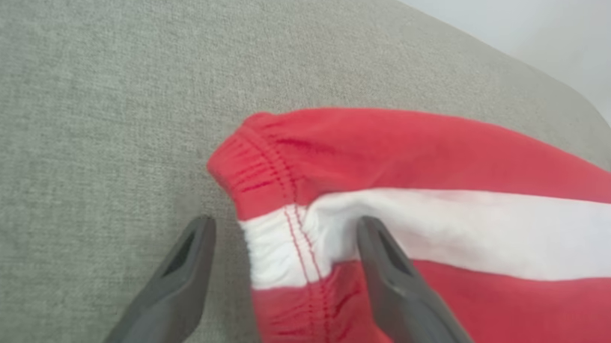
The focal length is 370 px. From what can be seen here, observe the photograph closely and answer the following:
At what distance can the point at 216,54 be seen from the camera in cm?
17.3

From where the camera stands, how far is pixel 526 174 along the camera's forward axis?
0.162 m

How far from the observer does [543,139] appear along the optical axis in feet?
1.102

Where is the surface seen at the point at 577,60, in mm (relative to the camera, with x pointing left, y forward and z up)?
(-533, 764, 217)

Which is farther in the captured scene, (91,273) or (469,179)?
(469,179)

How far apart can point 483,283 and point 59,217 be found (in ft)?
0.470

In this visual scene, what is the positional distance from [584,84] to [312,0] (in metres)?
0.823

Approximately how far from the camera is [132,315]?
0.220ft

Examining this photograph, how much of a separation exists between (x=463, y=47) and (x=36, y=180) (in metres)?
0.379

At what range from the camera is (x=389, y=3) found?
1.136 ft

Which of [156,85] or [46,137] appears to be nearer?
[46,137]

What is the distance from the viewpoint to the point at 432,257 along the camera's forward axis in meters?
0.125

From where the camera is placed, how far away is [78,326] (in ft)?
0.293

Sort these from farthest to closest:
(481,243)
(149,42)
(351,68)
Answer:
(351,68) → (149,42) → (481,243)

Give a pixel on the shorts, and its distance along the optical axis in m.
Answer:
(430, 149), 0.137 m

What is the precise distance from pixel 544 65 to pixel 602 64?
14.5cm

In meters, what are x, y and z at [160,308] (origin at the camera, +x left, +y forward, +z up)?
(0.030, 0.070, -0.028)

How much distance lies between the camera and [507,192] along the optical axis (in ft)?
0.503
